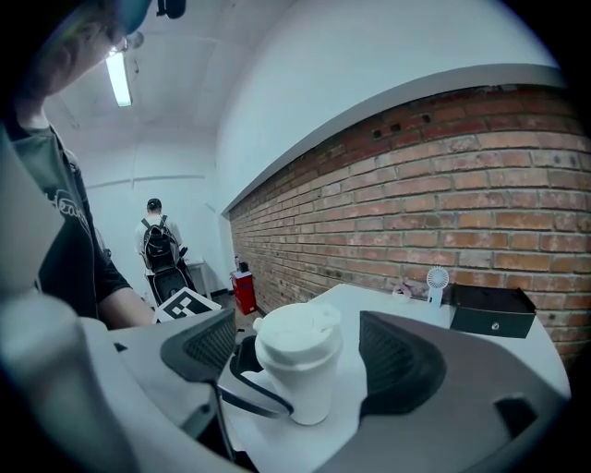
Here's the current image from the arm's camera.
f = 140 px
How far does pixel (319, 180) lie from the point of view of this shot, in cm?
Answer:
67 centimeters, roughly.
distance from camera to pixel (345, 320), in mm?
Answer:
I'd estimate 372 millimeters.
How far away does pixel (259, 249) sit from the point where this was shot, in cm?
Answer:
Looks like 135 centimeters.
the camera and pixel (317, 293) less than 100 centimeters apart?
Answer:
Yes.
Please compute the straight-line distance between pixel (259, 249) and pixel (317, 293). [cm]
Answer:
About 77 centimeters.
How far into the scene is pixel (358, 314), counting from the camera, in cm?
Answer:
Looks like 39 centimeters.
